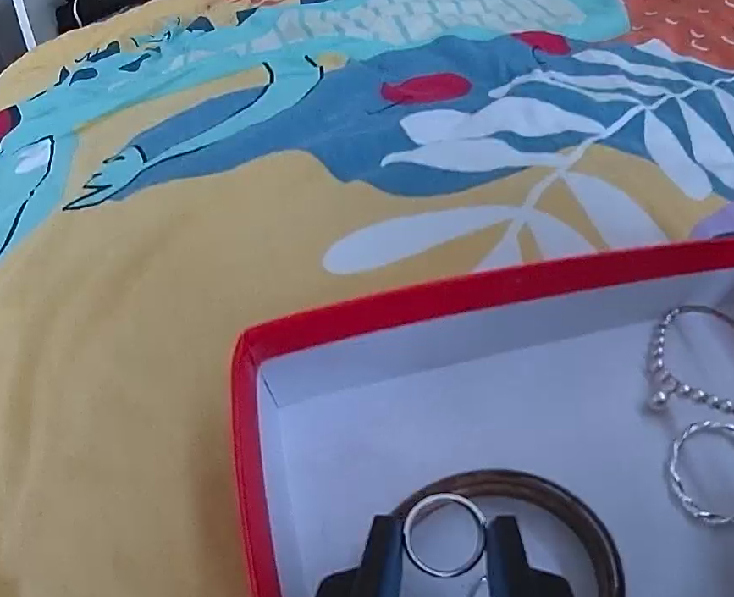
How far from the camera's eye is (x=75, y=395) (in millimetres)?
198

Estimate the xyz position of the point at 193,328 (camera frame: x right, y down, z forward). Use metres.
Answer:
(-0.073, 0.011, 0.210)

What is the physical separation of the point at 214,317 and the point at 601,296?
0.151 metres

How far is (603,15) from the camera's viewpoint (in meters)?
0.458

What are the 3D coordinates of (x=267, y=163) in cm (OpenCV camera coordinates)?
(-5.7, -7.8, 28.7)

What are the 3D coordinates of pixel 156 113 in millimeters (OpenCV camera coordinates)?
(-178, -159, 392)

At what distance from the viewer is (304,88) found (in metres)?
0.368

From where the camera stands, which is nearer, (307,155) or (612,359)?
(612,359)

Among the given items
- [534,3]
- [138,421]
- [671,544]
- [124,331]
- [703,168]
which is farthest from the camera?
[534,3]

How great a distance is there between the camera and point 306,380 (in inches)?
6.64

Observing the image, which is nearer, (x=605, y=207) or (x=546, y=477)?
(x=546, y=477)

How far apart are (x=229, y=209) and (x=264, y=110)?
0.122 m

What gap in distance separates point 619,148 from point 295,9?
1.570ft

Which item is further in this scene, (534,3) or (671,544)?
(534,3)

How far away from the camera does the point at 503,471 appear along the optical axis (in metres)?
0.144

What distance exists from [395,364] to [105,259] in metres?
0.180

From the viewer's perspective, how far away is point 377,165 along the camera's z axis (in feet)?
0.886

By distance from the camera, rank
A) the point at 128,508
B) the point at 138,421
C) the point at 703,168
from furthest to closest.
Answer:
1. the point at 703,168
2. the point at 138,421
3. the point at 128,508

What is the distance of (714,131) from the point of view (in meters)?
0.282

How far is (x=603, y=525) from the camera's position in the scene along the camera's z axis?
12.7cm

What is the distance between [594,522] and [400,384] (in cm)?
7.9

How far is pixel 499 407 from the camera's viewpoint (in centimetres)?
16.5

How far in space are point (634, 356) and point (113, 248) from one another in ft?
0.847
